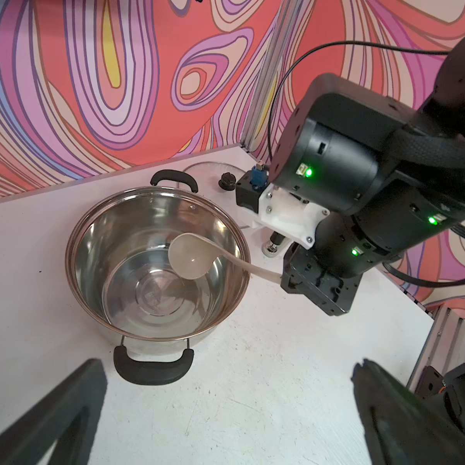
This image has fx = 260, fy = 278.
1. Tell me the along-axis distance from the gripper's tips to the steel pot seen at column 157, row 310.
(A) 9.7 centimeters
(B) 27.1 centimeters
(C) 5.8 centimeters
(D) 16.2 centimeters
B
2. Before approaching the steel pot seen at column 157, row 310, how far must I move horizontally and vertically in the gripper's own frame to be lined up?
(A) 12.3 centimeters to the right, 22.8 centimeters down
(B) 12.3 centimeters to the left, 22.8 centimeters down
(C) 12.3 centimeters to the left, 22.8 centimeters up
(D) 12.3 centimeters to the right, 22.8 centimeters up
B
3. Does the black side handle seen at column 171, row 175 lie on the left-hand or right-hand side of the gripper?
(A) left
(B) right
A
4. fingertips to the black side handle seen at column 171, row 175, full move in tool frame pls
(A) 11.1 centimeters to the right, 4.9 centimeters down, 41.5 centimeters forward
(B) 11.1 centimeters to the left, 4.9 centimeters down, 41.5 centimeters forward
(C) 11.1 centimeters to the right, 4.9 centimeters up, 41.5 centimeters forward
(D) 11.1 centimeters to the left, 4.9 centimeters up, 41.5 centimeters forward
B
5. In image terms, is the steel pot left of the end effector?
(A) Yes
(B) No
A
